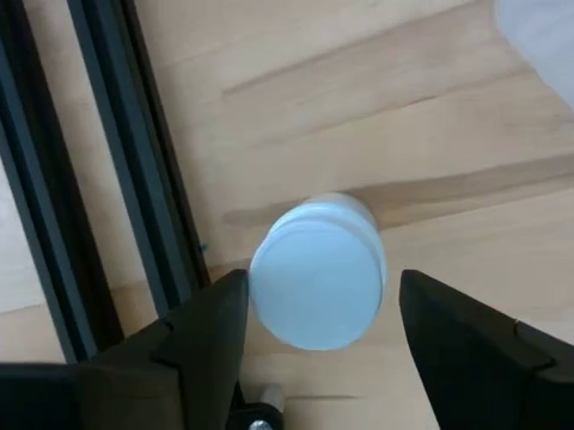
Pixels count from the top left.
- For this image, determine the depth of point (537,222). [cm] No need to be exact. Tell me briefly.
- Maybe 16 centimeters.
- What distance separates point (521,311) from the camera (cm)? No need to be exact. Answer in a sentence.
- I'd estimate 16 centimeters.
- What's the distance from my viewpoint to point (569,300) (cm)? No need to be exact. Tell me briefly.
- 16 centimeters.
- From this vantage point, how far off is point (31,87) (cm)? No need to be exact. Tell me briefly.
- Somewhere near 18 centimeters.
